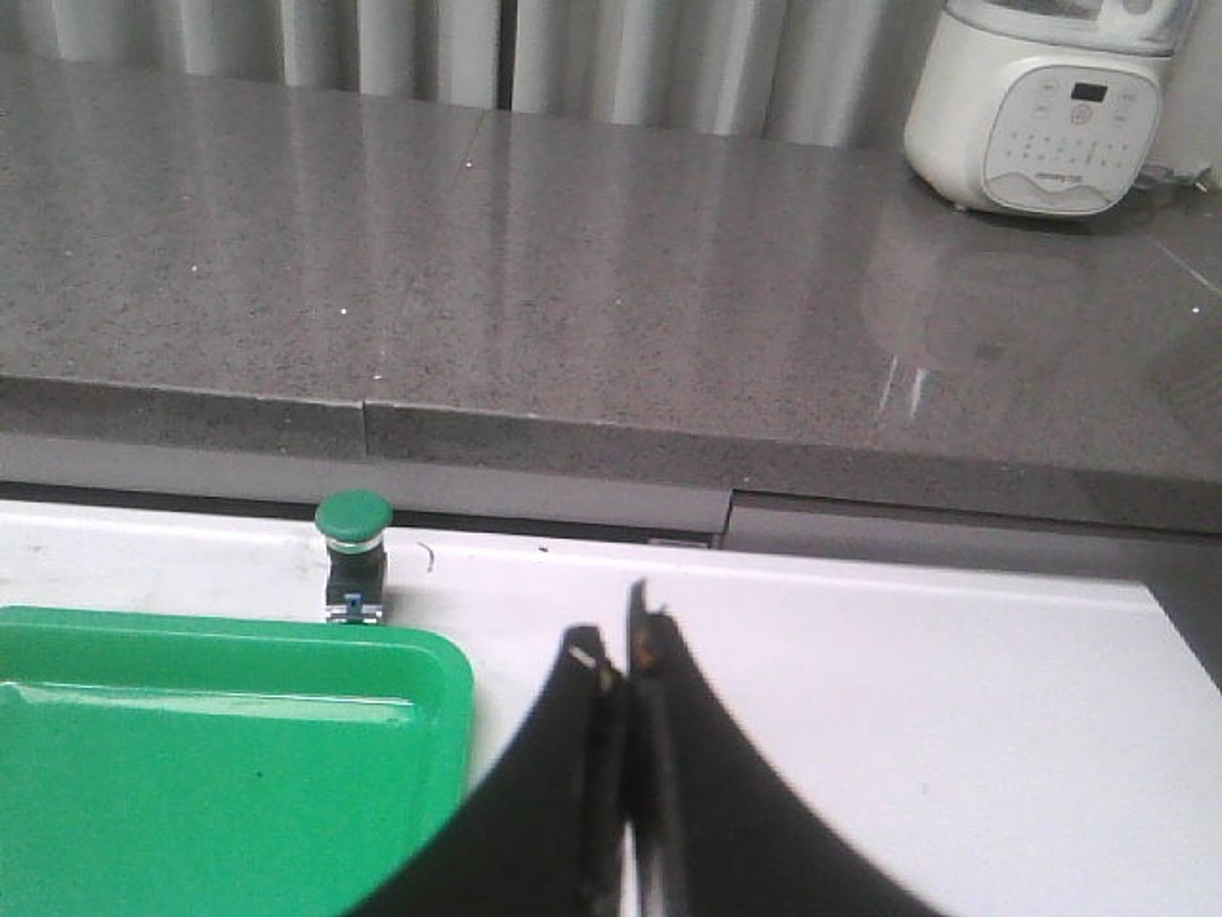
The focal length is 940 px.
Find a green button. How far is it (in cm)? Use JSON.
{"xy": [350, 516], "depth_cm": 48.7}
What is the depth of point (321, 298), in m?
0.637
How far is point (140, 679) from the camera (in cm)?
47.0
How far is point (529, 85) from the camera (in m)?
1.032
